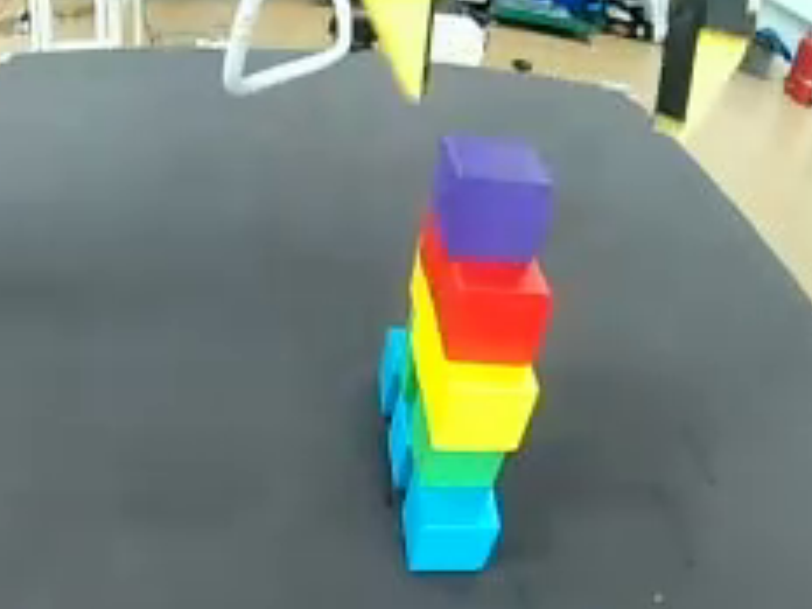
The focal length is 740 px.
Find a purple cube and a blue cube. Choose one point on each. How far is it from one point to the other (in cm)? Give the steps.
Purple cube: pixel (488, 187), depth ≈ 22.1 cm
Blue cube: pixel (449, 523), depth ≈ 26.9 cm
Offset across the image ≈ 11.2 cm
Depth offset = 26.9 − 22.1 = 4.8 cm
Distance = √(offset across the image² + depth offset²) = √(11.2² + 4.8²) = 12.2 cm
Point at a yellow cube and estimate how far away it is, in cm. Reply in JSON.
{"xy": [474, 400], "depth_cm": 23.7}
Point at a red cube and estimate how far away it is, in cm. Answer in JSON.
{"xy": [498, 309], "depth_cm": 22.9}
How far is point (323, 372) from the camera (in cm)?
36.1
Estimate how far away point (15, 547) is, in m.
0.269
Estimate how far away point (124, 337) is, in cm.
36.5
